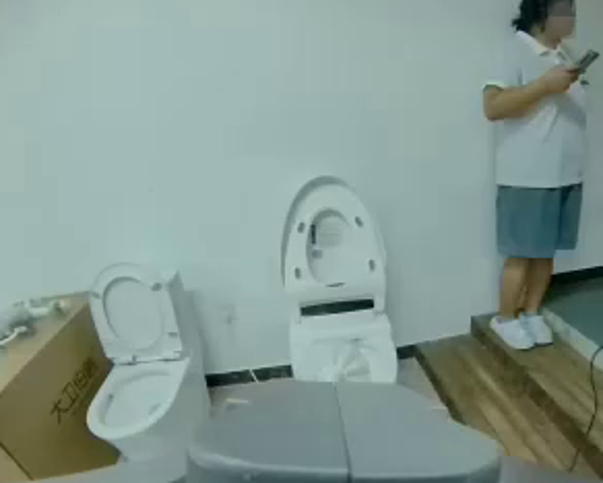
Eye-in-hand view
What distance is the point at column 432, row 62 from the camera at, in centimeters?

roughly 121 centimeters

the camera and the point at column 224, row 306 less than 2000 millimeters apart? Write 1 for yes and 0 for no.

1

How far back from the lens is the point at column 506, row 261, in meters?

roughly 1.29 meters

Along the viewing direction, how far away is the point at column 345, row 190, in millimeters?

roughly 1293 millimeters

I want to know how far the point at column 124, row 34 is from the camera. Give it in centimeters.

roughly 113 centimeters

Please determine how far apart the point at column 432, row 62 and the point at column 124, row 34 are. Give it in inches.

roughly 50 inches

